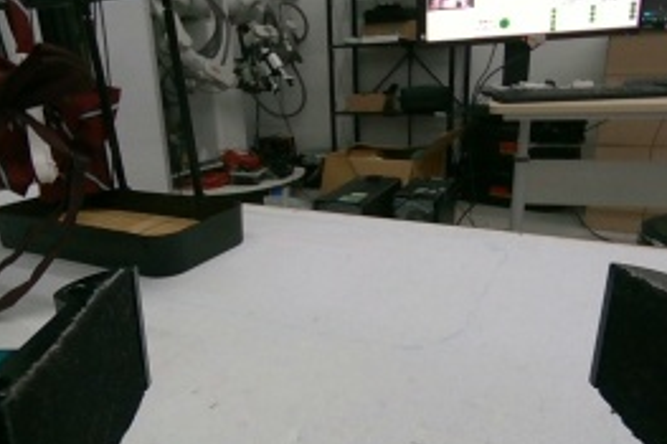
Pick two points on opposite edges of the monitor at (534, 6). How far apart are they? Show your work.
Physical size ≈ 57.2 cm
Edges: (422, 6), (637, 6)
Size in pixels = 637 - 422 = 215 px
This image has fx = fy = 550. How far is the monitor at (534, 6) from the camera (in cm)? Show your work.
Distance = focal length * physical size / size in pixels = 550 * 57.2 / 215 = 146.3 cm
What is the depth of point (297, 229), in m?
0.455
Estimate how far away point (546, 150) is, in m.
2.562
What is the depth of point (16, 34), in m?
0.444
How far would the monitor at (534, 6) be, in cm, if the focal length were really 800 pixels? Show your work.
Distance = focal length * physical size / size in pixels = 800 * 57.2 / 215 = 212.8 cm
